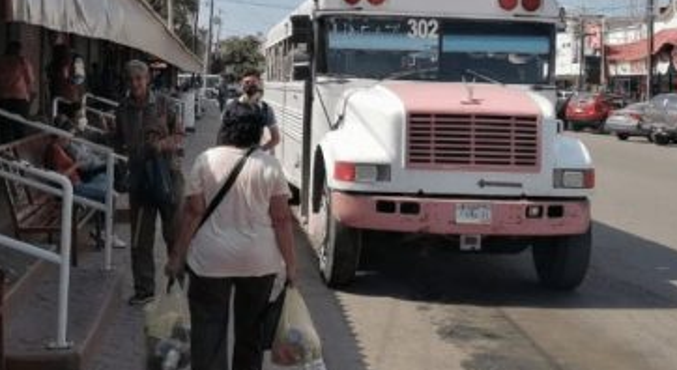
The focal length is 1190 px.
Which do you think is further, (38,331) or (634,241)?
(634,241)

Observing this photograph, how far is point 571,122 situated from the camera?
4768cm

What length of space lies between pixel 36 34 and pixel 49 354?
2226 cm

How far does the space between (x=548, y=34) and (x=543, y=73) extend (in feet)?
1.32

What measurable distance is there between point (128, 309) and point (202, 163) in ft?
9.28

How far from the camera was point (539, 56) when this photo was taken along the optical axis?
11.3 meters

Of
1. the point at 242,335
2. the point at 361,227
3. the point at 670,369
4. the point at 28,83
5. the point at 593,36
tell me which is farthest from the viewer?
the point at 593,36

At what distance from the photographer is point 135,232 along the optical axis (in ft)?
27.4

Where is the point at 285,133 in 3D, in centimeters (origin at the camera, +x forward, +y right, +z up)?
(1495, -67, 65)

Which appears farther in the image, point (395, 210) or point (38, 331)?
point (395, 210)

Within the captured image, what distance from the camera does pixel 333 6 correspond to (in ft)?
37.0

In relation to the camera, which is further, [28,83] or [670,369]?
[28,83]

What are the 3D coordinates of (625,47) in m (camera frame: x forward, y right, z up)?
(65.92, 15.86, 7.60)

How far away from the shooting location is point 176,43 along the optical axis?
85.0 ft

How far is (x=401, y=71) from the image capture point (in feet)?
36.9

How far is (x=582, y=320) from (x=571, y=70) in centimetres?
7019

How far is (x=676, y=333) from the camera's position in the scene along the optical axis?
8578mm

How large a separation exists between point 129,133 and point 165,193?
0.51 metres

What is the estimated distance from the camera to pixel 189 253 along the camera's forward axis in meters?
5.91

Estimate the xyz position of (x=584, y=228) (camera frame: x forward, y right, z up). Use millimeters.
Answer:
(9680, 1992, -355)

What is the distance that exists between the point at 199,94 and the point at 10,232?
41.9 m

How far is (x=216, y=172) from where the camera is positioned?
589 cm

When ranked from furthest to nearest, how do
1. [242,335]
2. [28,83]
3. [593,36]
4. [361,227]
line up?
[593,36], [28,83], [361,227], [242,335]
